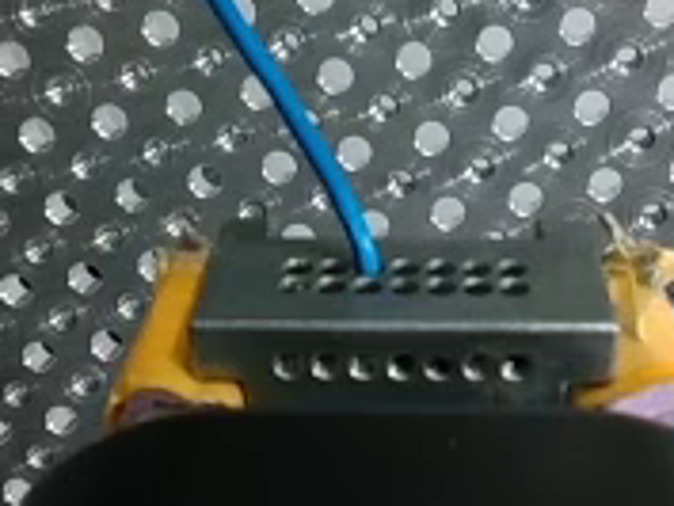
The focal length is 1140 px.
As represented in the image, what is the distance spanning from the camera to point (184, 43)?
29.9 cm

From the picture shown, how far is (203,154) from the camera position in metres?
0.312

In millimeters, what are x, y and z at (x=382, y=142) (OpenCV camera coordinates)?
(13, -31, 315)

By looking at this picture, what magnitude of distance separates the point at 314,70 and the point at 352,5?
0.81 inches

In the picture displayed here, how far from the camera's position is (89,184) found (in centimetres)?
31.2

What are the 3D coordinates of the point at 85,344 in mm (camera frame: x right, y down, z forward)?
(-71, 26, 329)

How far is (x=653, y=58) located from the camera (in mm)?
295

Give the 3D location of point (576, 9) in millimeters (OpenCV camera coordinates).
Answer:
(62, -63, 294)

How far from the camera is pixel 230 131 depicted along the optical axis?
0.309 meters

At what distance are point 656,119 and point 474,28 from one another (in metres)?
0.054

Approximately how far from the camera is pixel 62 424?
0.339 metres

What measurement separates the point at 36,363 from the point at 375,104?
0.121m

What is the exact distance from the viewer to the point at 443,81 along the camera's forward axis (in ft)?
1.007

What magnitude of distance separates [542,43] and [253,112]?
0.257 ft

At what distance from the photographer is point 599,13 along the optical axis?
294 mm

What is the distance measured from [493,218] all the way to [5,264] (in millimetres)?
135

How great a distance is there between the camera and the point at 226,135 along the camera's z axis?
12.20 inches

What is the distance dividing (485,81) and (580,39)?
2.7cm
